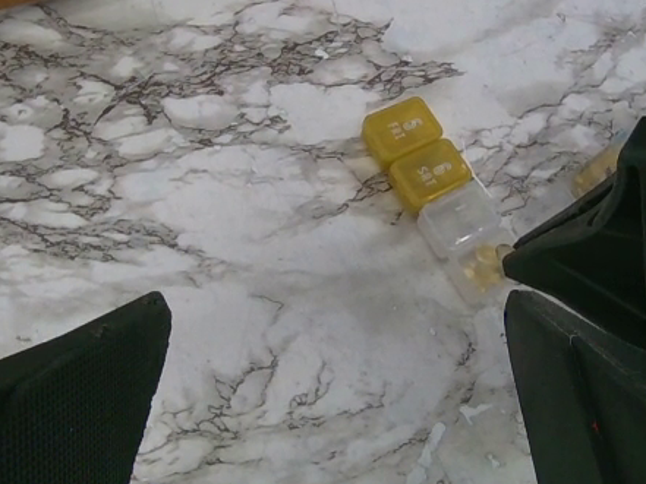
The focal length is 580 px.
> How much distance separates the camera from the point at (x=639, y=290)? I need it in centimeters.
21.1 centimeters.
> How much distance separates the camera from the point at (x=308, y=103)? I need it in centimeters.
33.3 centimeters.
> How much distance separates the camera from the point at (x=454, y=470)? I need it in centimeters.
27.4 centimeters.
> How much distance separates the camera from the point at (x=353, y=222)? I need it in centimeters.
31.1 centimeters.
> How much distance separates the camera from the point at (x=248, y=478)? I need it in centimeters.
25.9 centimeters.
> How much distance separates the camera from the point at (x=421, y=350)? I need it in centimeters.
29.2 centimeters.
